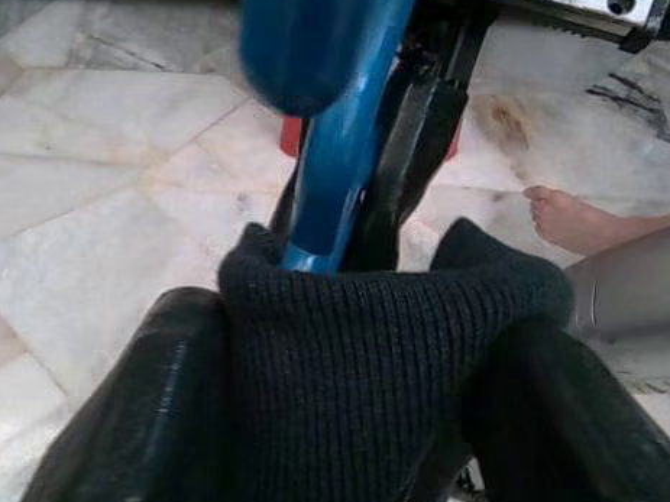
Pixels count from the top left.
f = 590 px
- whats closer to the camera the surface at <536, 169> or the surface at <145, 265>
A) the surface at <536, 169> B) the surface at <145, 265>
- B
- If I'm looking through this camera, how far away is the surface at <109, 29>?
A) 59.2 cm B) 27.0 cm C) 129.8 cm D) 12.3 cm
- C
- the camera and the surface at <38, 304> more than 60 cm apart?
A) No B) Yes
- B
- Camera distance of the surface at <107, 224>?
A) 66.7 cm B) 100.7 cm
- B
